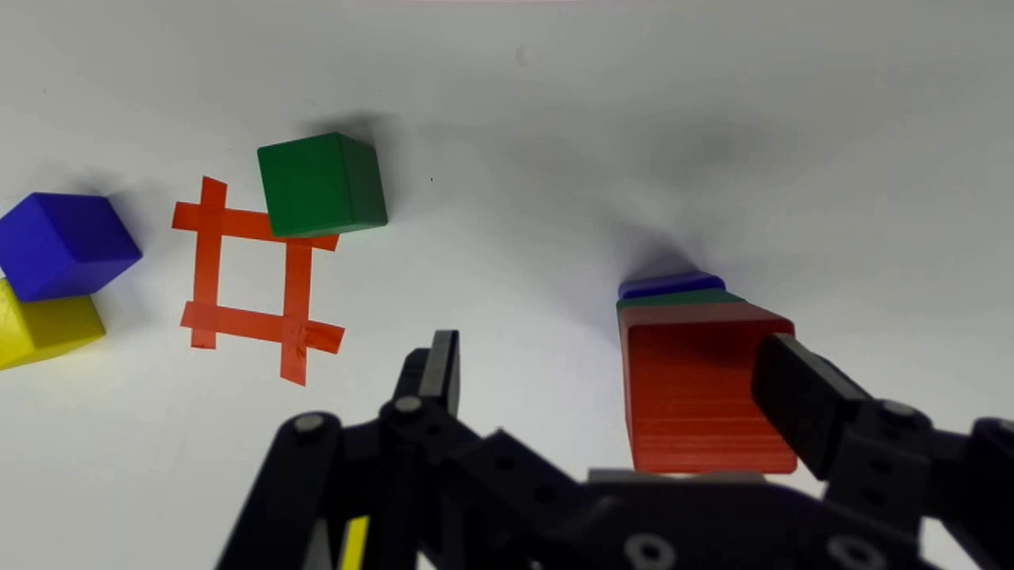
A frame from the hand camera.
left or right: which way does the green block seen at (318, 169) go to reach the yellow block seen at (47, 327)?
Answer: left
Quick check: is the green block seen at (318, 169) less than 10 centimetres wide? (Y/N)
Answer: Y
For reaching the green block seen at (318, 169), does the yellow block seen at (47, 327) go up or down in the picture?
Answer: up
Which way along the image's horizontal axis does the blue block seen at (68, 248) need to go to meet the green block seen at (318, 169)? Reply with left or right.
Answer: right
